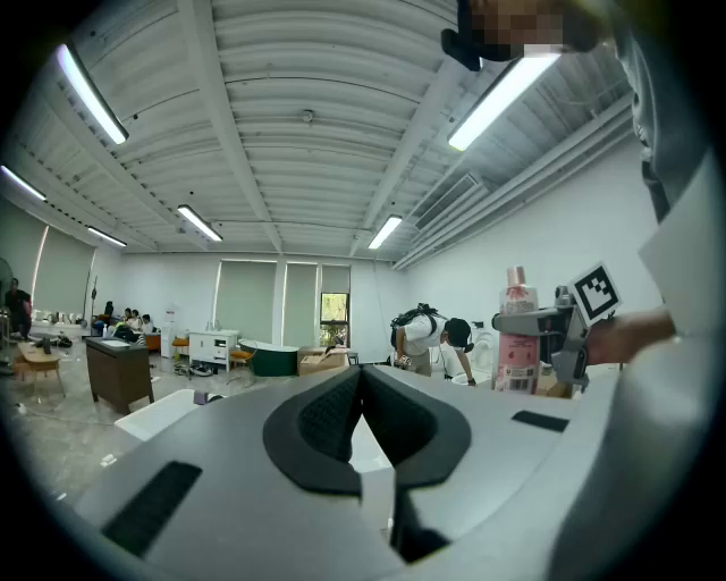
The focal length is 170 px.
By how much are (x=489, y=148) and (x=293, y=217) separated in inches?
113.06

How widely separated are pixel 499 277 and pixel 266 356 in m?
4.04

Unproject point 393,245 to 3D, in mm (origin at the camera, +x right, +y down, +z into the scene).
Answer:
(721, -942, 3864)

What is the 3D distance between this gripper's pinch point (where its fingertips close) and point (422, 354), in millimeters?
1734

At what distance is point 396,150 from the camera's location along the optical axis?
143.9cm

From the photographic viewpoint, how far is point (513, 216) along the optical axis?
5.637 ft

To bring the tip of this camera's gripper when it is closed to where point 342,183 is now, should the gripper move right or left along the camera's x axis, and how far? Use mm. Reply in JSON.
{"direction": "left", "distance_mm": 259}

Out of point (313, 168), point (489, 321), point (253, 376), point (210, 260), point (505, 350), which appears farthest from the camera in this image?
point (210, 260)

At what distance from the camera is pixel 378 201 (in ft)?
6.84

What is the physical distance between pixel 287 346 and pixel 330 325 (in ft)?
3.69

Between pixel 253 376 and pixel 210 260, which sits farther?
pixel 210 260

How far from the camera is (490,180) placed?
167.7cm

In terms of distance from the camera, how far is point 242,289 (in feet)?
11.57

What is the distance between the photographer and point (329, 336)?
400.1 cm

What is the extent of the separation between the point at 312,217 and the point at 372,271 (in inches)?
86.73

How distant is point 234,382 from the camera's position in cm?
225.2

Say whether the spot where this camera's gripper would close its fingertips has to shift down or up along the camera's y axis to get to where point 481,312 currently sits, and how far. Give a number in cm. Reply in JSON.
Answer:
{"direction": "down", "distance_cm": 34.3}

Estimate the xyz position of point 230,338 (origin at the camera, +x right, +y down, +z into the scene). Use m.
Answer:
(-2.676, 1.076, 2.910)

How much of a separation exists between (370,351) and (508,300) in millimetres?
4127

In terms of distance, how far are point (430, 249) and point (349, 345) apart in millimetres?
2816

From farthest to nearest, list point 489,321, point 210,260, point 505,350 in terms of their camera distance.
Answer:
point 210,260, point 489,321, point 505,350

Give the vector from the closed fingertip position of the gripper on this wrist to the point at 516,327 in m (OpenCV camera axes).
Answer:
(0.170, -0.006, 0.044)

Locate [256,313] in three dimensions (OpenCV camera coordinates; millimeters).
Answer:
(-2407, 634, 3537)

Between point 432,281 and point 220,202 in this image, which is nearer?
point 220,202

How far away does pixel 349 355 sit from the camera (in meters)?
3.24

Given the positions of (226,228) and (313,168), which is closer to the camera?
(313,168)

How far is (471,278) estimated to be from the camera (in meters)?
2.46
